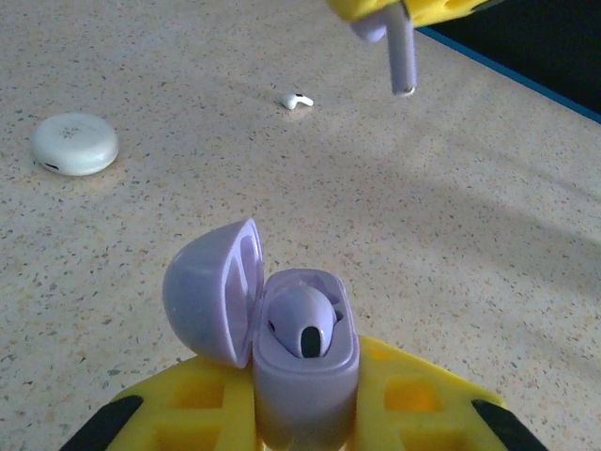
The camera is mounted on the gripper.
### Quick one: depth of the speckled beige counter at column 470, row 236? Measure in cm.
28.6 centimeters.

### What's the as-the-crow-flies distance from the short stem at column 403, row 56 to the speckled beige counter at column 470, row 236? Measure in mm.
229 millimeters.

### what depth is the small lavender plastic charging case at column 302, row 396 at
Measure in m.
0.061 meters.

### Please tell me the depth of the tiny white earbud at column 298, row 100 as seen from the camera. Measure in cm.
33.2 centimeters.

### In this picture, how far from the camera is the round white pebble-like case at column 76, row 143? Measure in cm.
22.6 centimeters.

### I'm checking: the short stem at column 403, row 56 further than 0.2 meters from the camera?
No.

